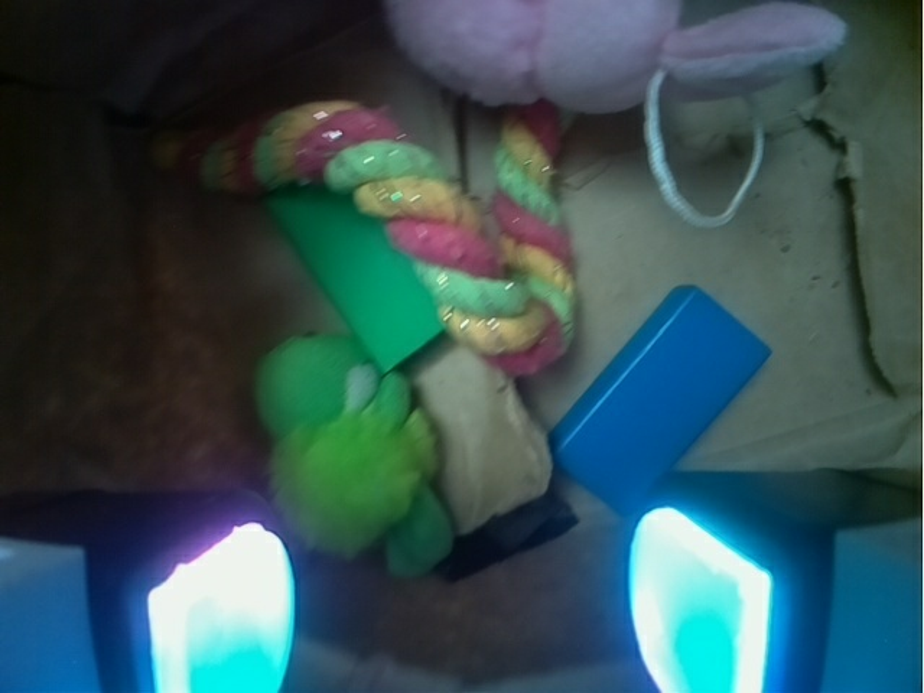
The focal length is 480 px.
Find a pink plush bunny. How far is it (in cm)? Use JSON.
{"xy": [588, 57], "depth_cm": 9.0}
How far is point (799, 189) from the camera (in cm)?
13.2
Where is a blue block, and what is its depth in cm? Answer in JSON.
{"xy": [690, 357], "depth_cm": 13.1}
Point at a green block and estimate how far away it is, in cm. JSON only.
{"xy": [370, 282], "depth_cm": 13.5}
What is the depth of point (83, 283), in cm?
12.2
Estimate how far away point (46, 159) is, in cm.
10.9
